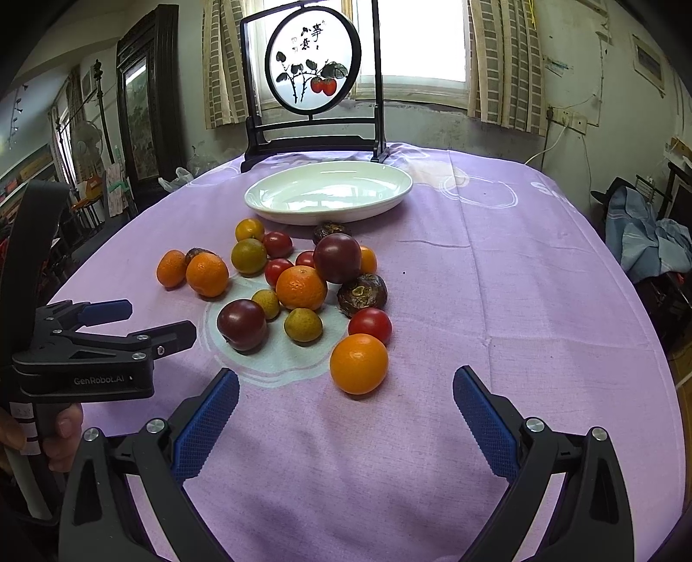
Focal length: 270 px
Which is more close to camera, the orange kumquat-like fruit or the black-framed round painted screen? -> The orange kumquat-like fruit
